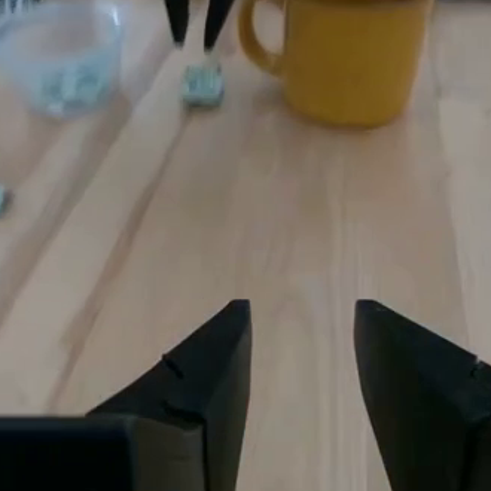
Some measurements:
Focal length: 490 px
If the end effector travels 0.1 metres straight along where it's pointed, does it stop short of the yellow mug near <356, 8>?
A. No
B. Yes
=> B.
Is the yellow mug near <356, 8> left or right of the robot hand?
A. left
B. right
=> B.
